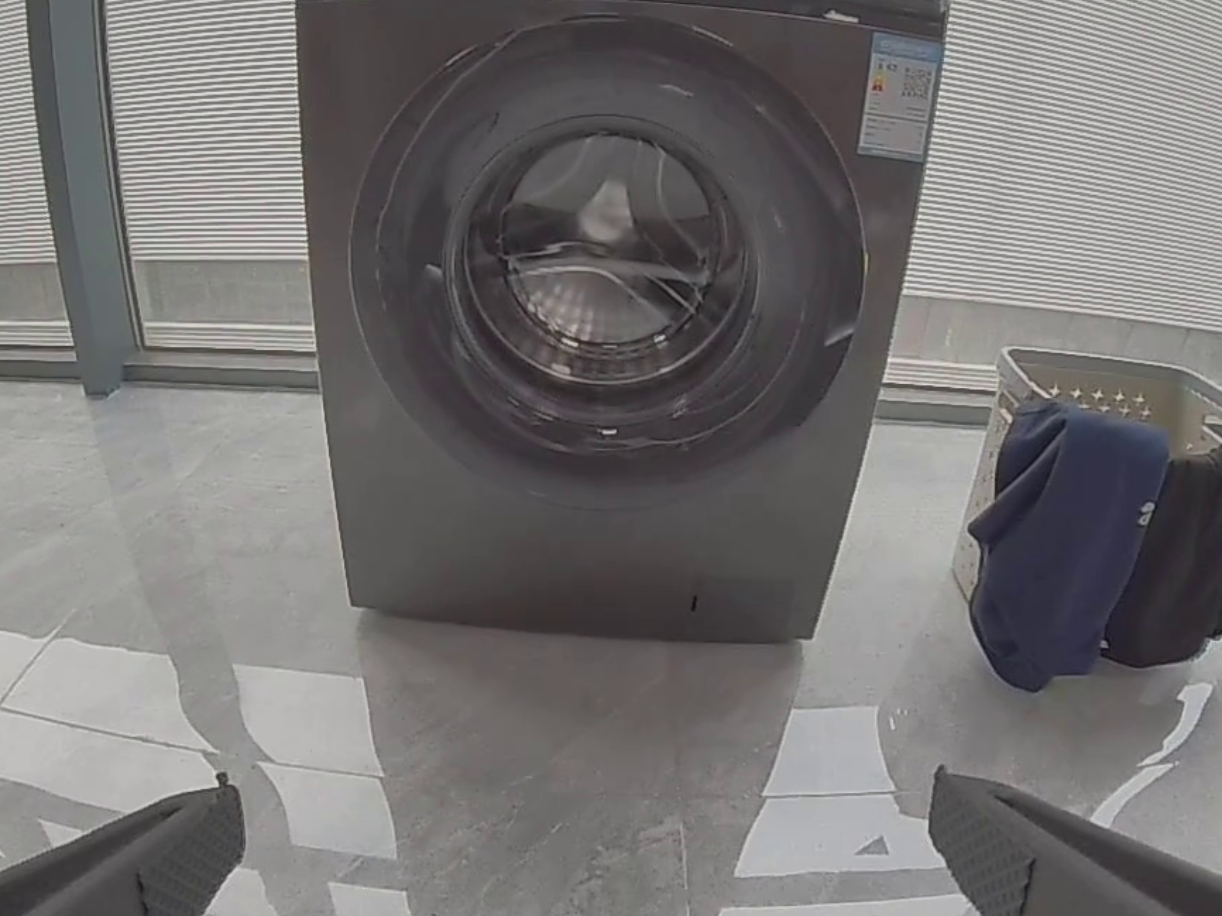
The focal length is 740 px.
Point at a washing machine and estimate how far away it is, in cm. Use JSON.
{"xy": [614, 113], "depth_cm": 60.2}
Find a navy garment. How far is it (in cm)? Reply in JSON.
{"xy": [1074, 474], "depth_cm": 71.6}
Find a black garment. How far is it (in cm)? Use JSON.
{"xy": [1187, 596], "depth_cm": 74.1}
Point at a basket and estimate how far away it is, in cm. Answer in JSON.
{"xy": [1178, 400], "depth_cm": 91.6}
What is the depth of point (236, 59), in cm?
129.2
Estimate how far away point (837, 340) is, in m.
0.696
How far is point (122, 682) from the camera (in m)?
0.780
